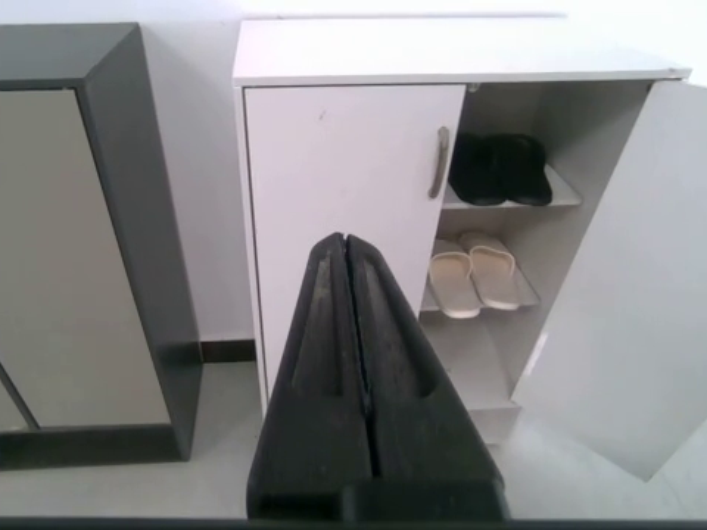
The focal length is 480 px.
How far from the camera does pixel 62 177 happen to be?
54.5 centimetres

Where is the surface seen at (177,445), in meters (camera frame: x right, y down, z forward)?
(-0.350, 0.357, 0.923)

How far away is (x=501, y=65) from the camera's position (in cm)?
57.1

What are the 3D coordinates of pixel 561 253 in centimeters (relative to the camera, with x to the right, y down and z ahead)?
(32.6, -1.7, 80.6)

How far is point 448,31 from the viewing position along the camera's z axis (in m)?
0.705

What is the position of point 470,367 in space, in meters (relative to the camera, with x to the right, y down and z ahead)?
(0.239, 0.214, 1.039)

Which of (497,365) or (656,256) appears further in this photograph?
(497,365)

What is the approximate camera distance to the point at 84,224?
58.5cm

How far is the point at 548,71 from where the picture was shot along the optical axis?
55.9 centimetres

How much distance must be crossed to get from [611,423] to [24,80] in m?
0.990

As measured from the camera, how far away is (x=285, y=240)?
0.652 metres

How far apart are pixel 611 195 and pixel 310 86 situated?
1.421ft

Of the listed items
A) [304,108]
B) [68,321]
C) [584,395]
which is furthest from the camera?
[584,395]

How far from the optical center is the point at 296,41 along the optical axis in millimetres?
637

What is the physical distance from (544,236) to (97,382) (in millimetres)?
795

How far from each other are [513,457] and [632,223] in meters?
0.596

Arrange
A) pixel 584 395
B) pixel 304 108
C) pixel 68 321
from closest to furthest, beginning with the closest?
1. pixel 304 108
2. pixel 68 321
3. pixel 584 395

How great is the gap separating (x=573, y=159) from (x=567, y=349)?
31.0 cm

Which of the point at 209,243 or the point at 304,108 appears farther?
the point at 209,243

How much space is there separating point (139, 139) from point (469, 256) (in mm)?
609

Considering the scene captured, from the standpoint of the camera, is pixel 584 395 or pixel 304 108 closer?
pixel 304 108

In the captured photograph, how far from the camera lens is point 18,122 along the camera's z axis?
0.502 meters

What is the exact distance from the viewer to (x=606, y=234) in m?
0.717
